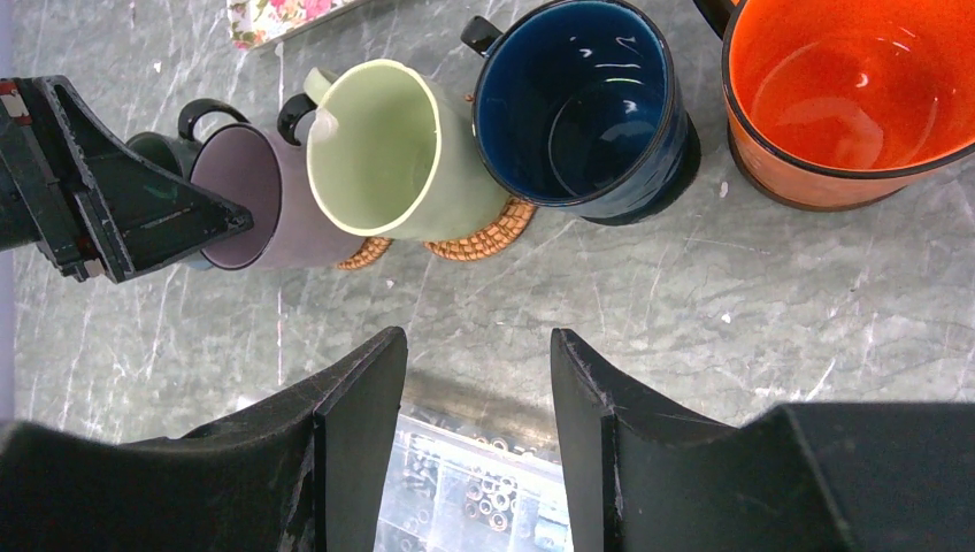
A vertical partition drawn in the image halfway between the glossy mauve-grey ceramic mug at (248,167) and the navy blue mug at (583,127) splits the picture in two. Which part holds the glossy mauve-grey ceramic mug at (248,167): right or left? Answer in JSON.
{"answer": "left"}
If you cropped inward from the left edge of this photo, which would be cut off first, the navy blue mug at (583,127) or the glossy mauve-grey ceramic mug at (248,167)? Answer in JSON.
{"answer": "the glossy mauve-grey ceramic mug"}
